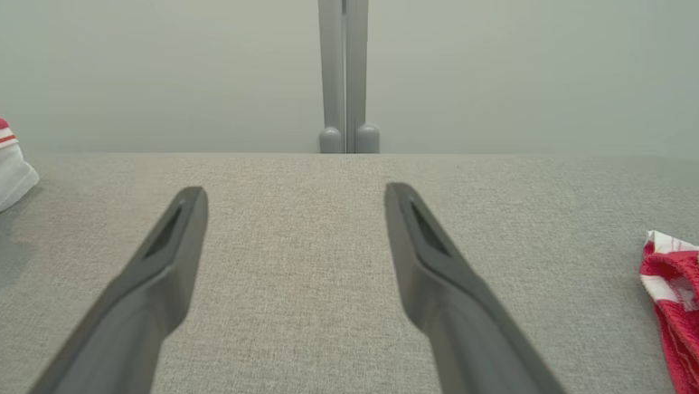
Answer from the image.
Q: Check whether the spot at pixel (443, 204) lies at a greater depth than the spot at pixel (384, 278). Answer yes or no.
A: Yes.
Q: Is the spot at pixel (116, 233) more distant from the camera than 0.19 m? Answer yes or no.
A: Yes.
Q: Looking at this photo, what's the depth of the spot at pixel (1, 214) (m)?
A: 0.359 m.
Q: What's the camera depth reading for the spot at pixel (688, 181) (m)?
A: 0.416 m.
